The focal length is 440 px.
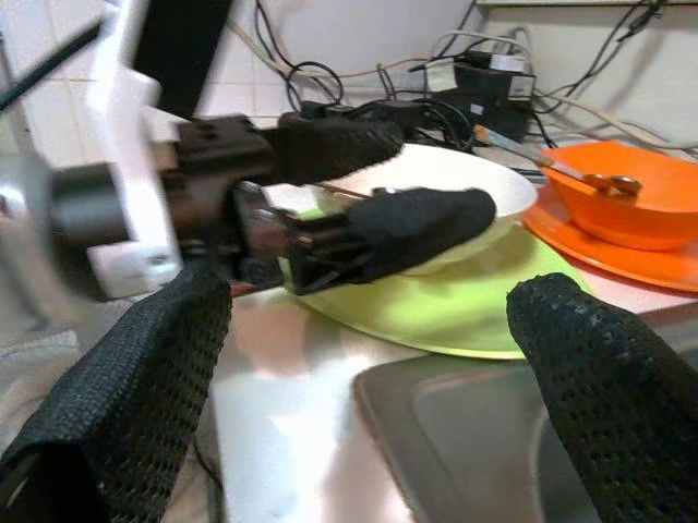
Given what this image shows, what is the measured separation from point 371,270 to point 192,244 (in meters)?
0.06

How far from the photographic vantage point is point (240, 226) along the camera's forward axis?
0.14m

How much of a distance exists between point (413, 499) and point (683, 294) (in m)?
0.28

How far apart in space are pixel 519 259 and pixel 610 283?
6.8 centimetres

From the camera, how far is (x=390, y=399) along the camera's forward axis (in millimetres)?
209

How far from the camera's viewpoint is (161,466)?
0.07 m

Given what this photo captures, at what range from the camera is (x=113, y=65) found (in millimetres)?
118

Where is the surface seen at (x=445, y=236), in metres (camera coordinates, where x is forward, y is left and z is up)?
(0.138, -0.030, 0.006)

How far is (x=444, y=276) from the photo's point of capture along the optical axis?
30.7cm

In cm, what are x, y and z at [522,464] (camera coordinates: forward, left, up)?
(18.8, -7.4, -9.0)

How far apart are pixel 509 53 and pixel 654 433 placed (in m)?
0.76

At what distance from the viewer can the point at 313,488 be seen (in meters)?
0.17

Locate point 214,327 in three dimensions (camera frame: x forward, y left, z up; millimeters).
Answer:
(87, 27, -14)

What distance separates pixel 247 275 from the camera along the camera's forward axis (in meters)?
0.14

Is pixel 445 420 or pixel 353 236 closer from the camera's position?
pixel 353 236

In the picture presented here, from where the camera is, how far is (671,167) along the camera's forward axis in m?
0.43

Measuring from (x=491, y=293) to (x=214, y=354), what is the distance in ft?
0.79

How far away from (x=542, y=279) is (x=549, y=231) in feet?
1.07

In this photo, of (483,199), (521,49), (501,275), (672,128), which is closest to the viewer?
(483,199)

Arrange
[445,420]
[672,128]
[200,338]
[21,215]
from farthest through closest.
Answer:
[672,128] > [445,420] > [21,215] > [200,338]

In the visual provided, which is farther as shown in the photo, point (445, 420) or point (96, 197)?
point (445, 420)

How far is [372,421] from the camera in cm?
19.8

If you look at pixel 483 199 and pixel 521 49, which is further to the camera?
pixel 521 49
